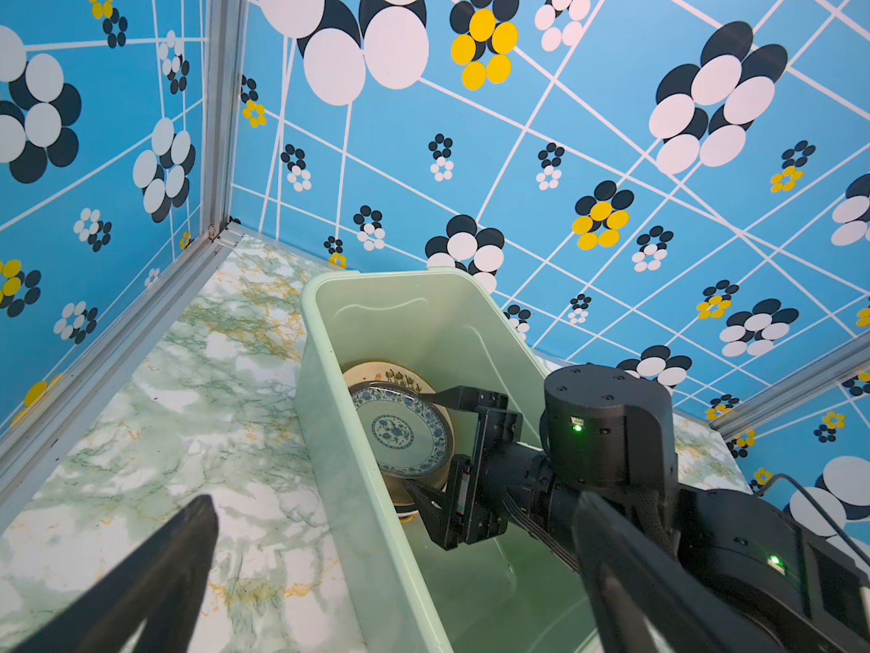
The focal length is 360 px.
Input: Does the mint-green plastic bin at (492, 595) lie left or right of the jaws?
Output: right
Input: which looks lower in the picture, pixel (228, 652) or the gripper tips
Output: pixel (228, 652)
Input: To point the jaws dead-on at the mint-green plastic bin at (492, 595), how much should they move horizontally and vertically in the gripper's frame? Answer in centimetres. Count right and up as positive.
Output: [12.2, -39.0]
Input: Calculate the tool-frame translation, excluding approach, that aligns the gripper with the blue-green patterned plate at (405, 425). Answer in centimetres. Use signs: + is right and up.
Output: [2.3, -25.9]
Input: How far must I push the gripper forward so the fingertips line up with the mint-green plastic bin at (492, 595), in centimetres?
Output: 17.8
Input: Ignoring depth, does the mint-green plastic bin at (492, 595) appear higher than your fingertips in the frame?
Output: no
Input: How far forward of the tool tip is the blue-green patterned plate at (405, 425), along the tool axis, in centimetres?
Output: 30.1
